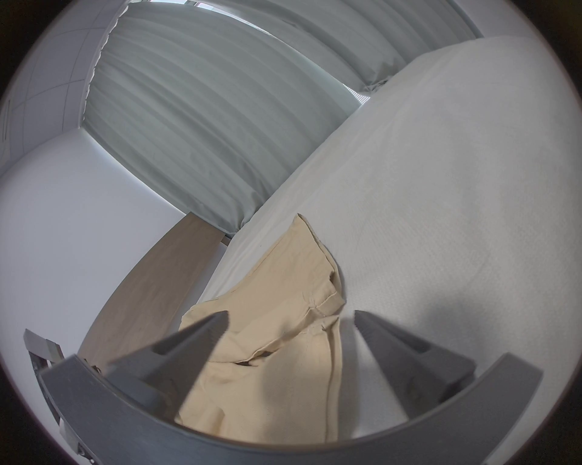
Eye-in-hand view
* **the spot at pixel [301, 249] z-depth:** 227 millimetres
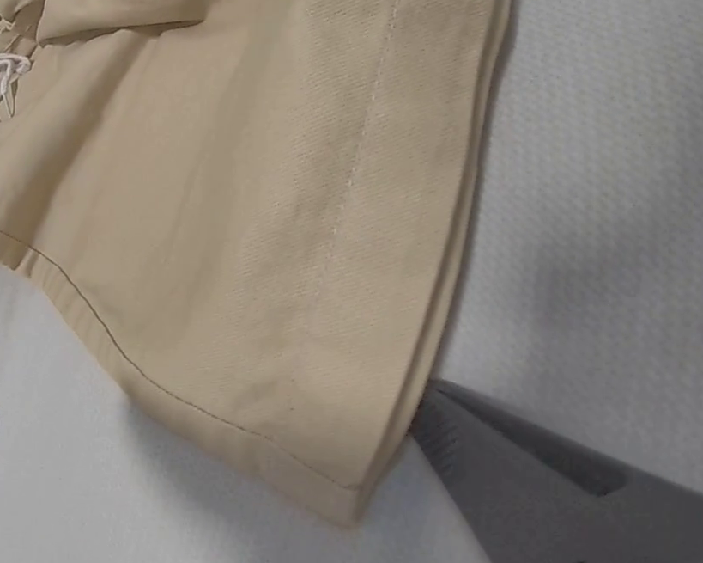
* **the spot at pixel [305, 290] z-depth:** 90 millimetres
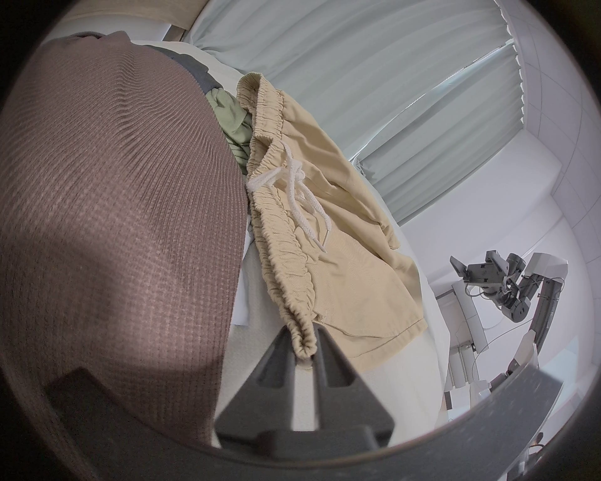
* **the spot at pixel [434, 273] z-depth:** 1704 millimetres
